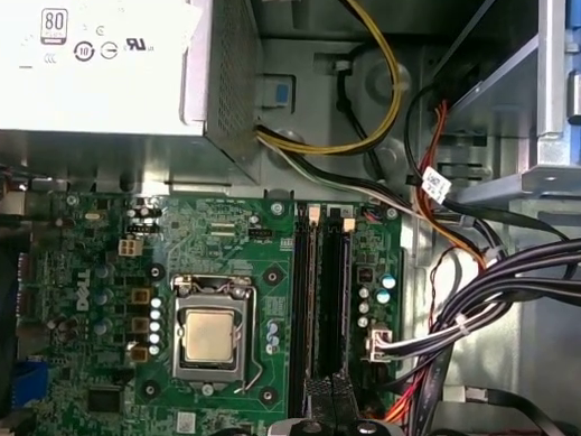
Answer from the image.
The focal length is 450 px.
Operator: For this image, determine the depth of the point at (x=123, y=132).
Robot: about 5.7 inches
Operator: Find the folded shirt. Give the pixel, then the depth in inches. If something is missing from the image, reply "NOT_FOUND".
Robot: NOT_FOUND
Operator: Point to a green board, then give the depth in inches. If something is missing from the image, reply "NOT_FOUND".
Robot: (x=94, y=265), 11.0 inches
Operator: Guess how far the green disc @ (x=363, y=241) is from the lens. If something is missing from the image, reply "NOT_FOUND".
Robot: NOT_FOUND
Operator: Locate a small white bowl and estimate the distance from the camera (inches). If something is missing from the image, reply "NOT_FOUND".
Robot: NOT_FOUND
